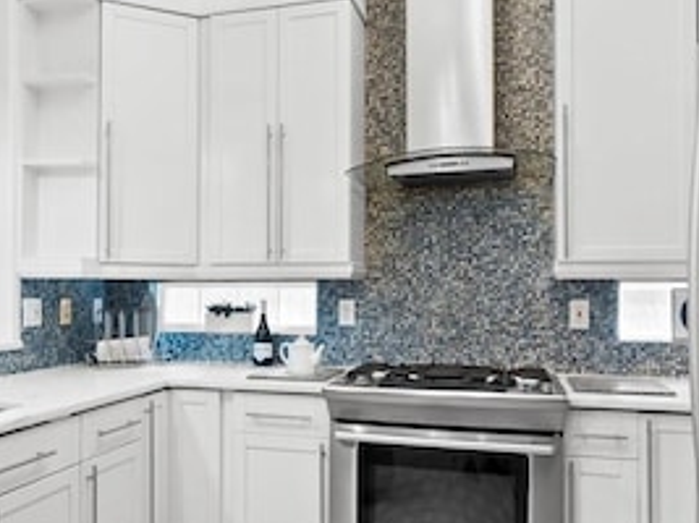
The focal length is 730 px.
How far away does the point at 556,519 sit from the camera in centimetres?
236

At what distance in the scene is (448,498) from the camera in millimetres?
2420

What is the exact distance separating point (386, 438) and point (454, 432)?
22 centimetres

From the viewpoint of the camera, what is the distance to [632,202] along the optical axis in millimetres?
2663

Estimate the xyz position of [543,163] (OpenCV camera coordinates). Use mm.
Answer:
(752, -383, 2990)

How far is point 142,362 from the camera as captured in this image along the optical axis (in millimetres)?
3217

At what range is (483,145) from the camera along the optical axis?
2825 mm

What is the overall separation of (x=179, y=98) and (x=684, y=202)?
1943 millimetres

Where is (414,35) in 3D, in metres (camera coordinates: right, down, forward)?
(0.24, -0.88, 2.93)

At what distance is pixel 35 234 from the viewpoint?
9.49ft

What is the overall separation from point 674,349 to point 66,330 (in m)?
2.47

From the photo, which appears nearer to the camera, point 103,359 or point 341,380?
point 341,380

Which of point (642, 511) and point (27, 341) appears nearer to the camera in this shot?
point (642, 511)

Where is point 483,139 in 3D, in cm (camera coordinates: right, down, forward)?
(49, -45, 283)

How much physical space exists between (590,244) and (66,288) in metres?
2.14

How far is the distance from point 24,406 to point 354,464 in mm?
1100

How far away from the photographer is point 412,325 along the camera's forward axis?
3087 mm

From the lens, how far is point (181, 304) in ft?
11.1

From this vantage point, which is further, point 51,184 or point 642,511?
point 51,184

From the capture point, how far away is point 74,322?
3146mm

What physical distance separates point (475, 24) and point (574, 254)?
962mm
